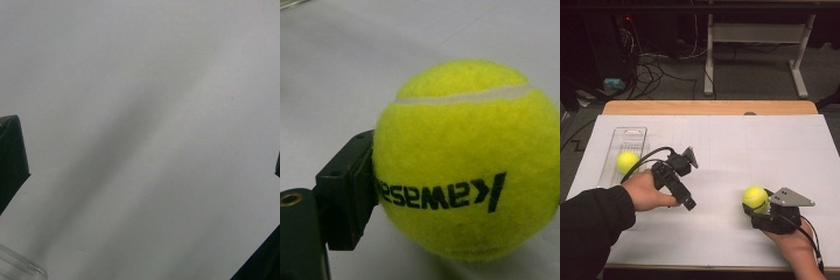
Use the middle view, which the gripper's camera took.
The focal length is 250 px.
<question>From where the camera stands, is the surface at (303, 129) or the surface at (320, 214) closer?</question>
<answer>the surface at (320, 214)</answer>
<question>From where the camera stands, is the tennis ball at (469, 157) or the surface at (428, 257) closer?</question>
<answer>the tennis ball at (469, 157)</answer>
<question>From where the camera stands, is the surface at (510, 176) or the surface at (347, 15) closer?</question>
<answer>the surface at (510, 176)</answer>
